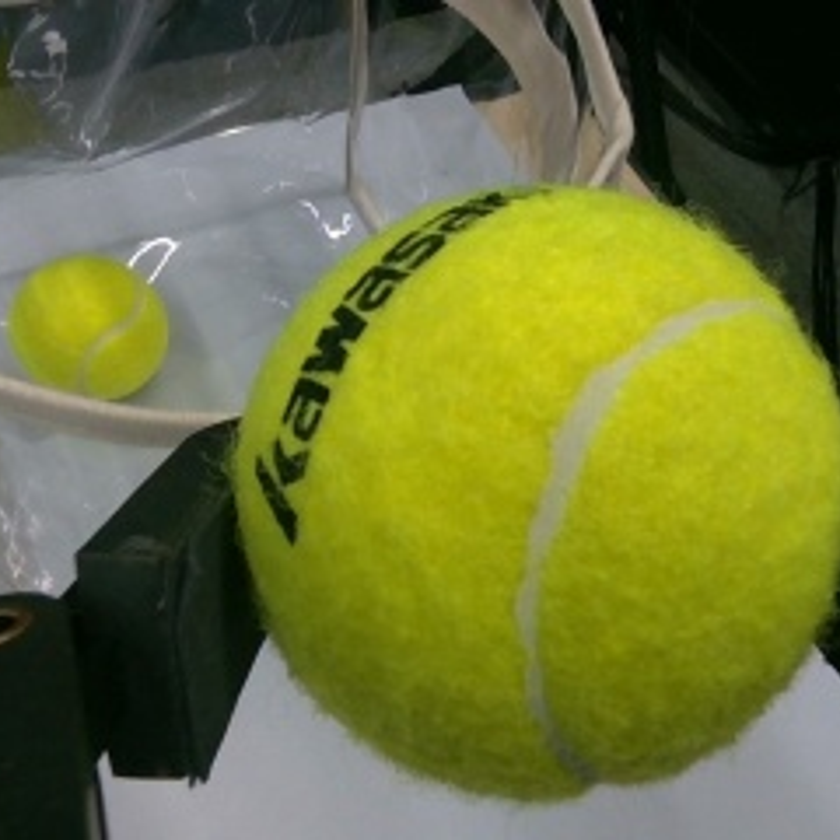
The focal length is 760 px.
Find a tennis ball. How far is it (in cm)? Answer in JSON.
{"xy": [540, 463], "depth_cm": 6.2}
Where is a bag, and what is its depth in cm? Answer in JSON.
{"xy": [316, 106], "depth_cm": 45.4}
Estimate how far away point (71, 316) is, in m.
0.324
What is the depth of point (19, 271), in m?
0.394
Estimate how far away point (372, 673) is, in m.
0.068
